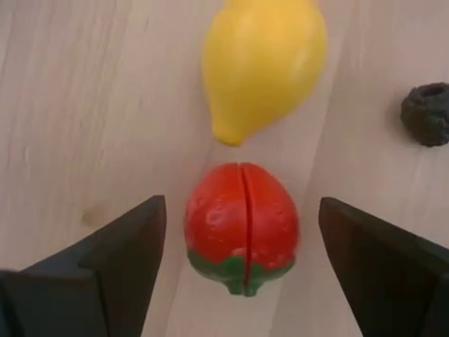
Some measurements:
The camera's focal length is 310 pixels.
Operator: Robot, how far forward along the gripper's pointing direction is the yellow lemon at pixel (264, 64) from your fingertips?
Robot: 0.2 inches
